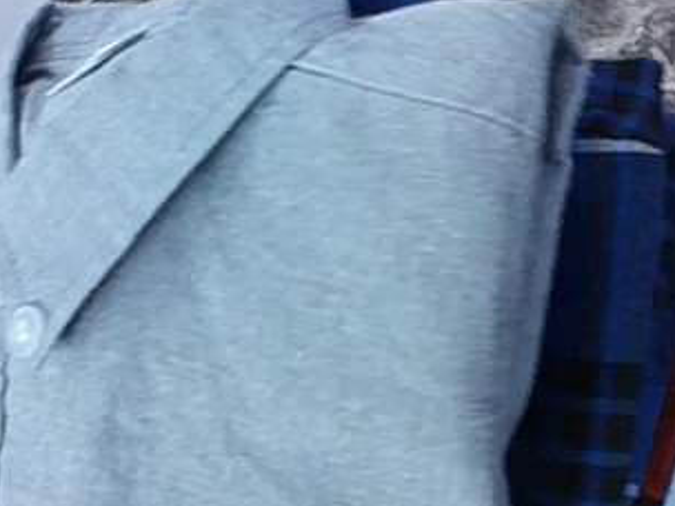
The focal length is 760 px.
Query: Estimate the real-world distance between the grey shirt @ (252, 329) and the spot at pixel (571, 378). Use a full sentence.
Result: The real-world distance between the grey shirt @ (252, 329) and the spot at pixel (571, 378) is approximately 6.4 cm.
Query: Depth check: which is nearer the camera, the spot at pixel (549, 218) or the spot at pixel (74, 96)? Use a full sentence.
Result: For the spot at pixel (549, 218) versus the spot at pixel (74, 96), closer to the camera is the spot at pixel (549, 218).
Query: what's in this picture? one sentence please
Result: a close-up of a light grey garment with a collar and a button, with dark blue checked fabric next to it.
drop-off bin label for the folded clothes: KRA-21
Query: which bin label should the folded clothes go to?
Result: bin KRA-21
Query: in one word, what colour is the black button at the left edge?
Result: white
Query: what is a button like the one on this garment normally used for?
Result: it's used to fasten the garment closed.
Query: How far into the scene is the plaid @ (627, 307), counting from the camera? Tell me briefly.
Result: The plaid @ (627, 307) sits 13.9 cm from the camera.
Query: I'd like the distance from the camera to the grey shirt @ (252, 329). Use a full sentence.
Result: In camera coordinates, the grey shirt @ (252, 329) has a depth of 15.2 cm.
